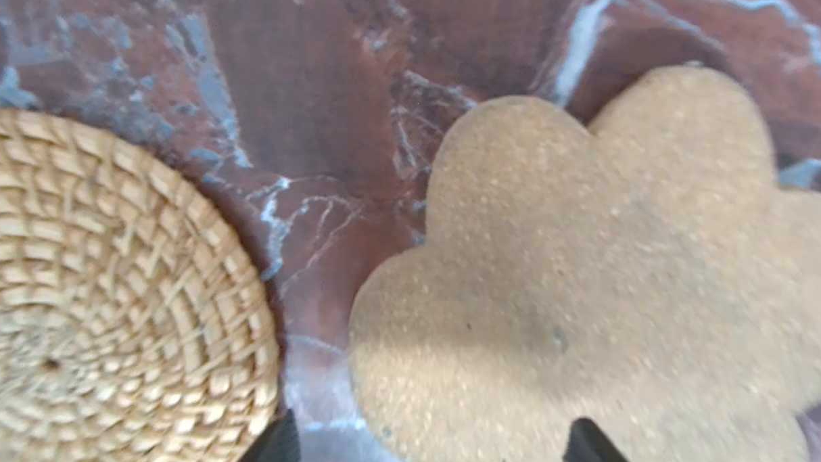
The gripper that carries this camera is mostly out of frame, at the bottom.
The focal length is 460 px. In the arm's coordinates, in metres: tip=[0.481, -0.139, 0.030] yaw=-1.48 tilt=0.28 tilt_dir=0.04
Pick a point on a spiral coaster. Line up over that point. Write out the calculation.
Spiral coaster: pixel (39, 354)
Going straight down, the gripper lands at: (427, 407)
Offset right in the image ≈ -0.089 m
Offset up in the image ≈ 0.013 m
Image right, in the arm's axes = (cos(yaw), sin(yaw)) = (cos(-1.48), sin(-1.48)) = (0.091, -0.996)
Image up, in the arm's axes = (-sin(yaw), cos(yaw)) = (0.996, 0.091)
Move = offset right · image right + offset up · image up = -0.089 · (0.091, -0.996) + 0.013 · (0.996, 0.091) = (0.005, 0.090) m
New position = tip + move = (0.481, -0.139) + (0.005, 0.090) = (0.486, -0.049) m
Length of the move = √(0.005² + 0.090²) = 0.090 m
Lined up already (within 0.02 m)? 0.090 ≥ 0.02, so no
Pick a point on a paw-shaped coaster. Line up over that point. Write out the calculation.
Paw-shaped coaster: pixel (621, 284)
Going straight down, the gripper lands at: (427, 407)
Offset right in the image ≈ 0.043 m
Offset up in the image ≈ 0.029 m
Image right, in the arm's axes = (cos(yaw), sin(yaw)) = (cos(-1.48), sin(-1.48)) = (0.091, -0.996)
Image up, in the arm's axes = (-sin(yaw), cos(yaw)) = (0.996, 0.091)
Move = offset right · image right + offset up · image up = 0.043 · (0.091, -0.996) + 0.029 · (0.996, 0.091) = (0.033, -0.040) m
New position = tip + move = (0.481, -0.139) + (0.033, -0.040) = (0.514, -0.179) m
Length of the move = √(0.033² + (-0.040)²) = 0.052 m
Lined up already (within 0.02 m)? 0.052 ≥ 0.02, so no
